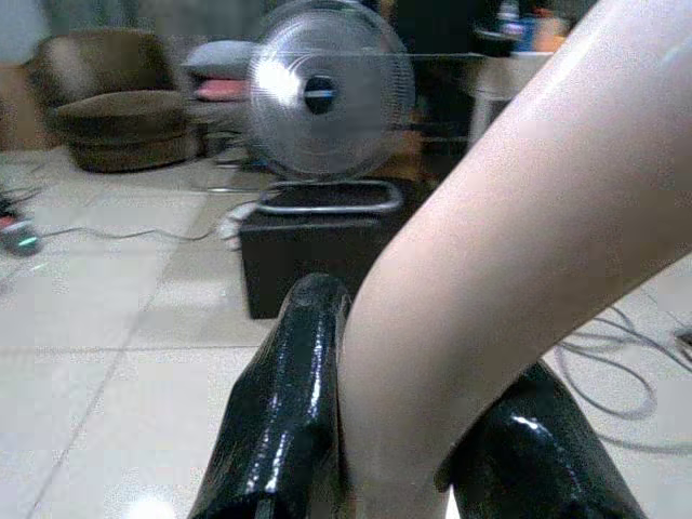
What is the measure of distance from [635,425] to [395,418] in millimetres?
1111

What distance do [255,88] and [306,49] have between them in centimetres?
14.7

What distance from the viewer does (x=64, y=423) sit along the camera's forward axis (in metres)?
0.926

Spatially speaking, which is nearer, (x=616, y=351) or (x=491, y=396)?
(x=491, y=396)

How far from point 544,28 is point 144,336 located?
4.477ft

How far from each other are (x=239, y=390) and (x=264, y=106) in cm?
104.9

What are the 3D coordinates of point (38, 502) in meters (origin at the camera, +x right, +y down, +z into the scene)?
(-0.565, 0.457, 0.804)

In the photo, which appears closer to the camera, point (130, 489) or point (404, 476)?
point (404, 476)

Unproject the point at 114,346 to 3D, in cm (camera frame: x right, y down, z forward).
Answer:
(-58.6, 23.4, 110.1)

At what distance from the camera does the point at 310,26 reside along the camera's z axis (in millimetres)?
998

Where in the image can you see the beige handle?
(488, 270)

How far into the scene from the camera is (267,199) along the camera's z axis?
1.160 metres

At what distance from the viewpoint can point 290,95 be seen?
101.7 cm

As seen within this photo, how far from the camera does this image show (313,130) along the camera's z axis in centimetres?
103.9

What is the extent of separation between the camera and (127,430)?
914mm

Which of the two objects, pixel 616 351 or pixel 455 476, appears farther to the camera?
pixel 616 351

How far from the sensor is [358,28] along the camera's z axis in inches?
39.21

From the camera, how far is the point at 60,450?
0.880m
